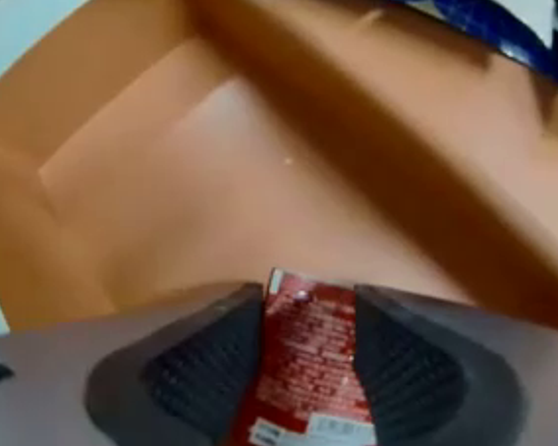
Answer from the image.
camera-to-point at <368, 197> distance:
5 inches
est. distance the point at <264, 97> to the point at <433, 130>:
3 inches
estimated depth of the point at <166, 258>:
5 inches
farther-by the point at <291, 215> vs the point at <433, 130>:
2 inches
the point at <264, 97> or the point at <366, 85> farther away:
the point at <264, 97>
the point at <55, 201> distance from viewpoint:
5 inches
